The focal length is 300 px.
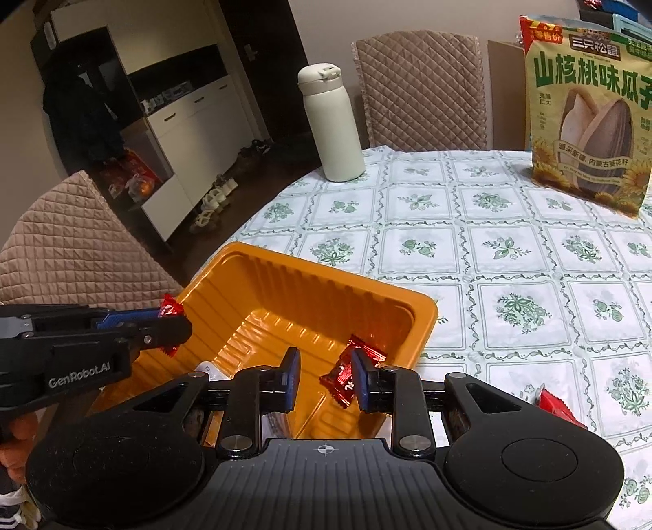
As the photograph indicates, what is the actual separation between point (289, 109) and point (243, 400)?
121.58 inches

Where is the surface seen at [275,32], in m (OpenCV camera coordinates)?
(-0.453, -2.240, 2.030)

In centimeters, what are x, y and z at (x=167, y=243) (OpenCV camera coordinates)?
(-115.4, -28.7, 200.6)

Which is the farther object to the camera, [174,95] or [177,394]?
[174,95]

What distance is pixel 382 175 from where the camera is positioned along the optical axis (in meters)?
0.44

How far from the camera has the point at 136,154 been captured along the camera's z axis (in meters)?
1.67

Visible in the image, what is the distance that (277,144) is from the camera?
2824 millimetres

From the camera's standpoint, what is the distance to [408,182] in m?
0.41

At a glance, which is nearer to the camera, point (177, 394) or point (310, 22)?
point (177, 394)

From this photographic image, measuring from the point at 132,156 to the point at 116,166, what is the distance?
146 mm

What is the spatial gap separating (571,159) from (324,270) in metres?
0.36

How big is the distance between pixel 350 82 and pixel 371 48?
29.4 cm

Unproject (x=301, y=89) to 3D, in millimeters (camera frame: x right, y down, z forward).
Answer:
(-35, -275, 371)

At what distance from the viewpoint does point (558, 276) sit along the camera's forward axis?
0.794 feet

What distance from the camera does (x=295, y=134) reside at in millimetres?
2831

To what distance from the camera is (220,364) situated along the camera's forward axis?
0.28 m

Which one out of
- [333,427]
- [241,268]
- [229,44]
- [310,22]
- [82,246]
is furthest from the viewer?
[229,44]

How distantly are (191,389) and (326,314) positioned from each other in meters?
0.18

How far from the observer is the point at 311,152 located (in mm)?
2432

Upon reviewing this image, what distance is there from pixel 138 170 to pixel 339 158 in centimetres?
192.1

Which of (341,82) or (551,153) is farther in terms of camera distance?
(341,82)

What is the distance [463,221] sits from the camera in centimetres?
32.8

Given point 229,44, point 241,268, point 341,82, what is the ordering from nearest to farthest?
point 241,268 < point 341,82 < point 229,44
